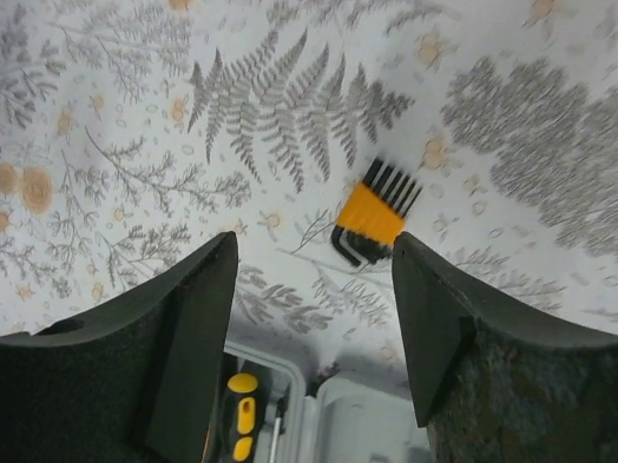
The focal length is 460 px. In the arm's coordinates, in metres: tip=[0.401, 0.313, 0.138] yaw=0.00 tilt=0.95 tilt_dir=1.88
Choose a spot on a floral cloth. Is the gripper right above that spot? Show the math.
Floral cloth: at (168, 73)
Going straight down, the gripper lands at: (402, 220)
Offset right in the image ≈ -0.170 m
Offset up in the image ≈ 0.102 m
Image right, in the arm's axes = (cos(yaw), sin(yaw)) = (cos(0.00), sin(0.00)) = (1.000, 0.000)
Image up, in the arm's axes = (-sin(yaw), cos(yaw)) = (0.000, 1.000)
Move = offset right × image right + offset up × image up = -0.170 × (1.000, 0.000) + 0.102 × (0.000, 1.000) = (-0.170, 0.102) m
Goal = tip + move = (0.401, 0.313) + (-0.170, 0.102) = (0.231, 0.415) m
Distance to move = √((-0.170)² + 0.102²) = 0.198 m
Lined up (within 0.02 m)? 0.198 ≥ 0.02, so no
